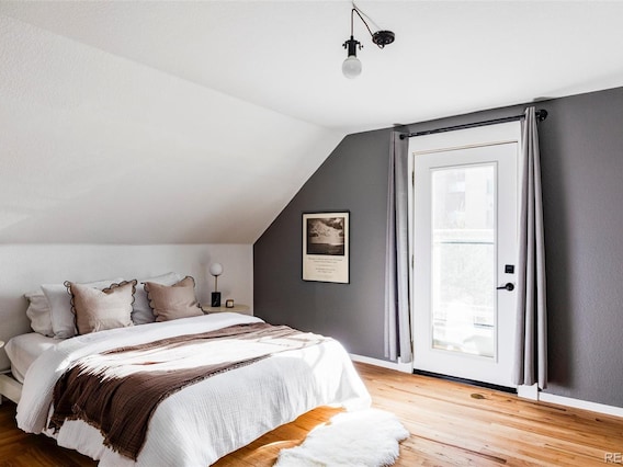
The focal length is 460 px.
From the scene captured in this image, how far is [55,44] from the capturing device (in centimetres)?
256

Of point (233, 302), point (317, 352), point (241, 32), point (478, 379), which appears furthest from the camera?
point (233, 302)

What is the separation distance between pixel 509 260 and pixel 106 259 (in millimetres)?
3593

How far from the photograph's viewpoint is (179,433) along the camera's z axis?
87.4 inches

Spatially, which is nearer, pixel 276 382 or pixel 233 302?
pixel 276 382

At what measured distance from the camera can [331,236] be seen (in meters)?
4.87

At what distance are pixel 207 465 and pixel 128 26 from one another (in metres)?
2.30

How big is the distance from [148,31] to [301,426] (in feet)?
8.59

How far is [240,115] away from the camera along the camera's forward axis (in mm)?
3741

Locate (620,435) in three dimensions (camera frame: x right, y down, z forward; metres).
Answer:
(2.03, 1.33, 2.93)

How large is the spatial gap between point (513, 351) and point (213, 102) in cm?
306

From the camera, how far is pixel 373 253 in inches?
179

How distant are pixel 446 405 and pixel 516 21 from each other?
269 cm

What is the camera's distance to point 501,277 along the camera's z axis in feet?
12.3

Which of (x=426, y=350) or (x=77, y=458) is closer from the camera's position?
(x=77, y=458)

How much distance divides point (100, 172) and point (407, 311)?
2843 mm

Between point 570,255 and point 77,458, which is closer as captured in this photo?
point 77,458

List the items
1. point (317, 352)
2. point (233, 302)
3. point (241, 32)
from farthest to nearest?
point (233, 302) > point (317, 352) > point (241, 32)

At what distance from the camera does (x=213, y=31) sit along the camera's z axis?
2.47 m

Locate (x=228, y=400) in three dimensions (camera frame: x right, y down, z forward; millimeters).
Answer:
(-450, 912, 2497)

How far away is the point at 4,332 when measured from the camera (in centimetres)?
361

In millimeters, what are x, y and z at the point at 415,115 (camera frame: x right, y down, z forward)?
(931, -1057, 4061)

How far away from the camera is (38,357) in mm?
3016
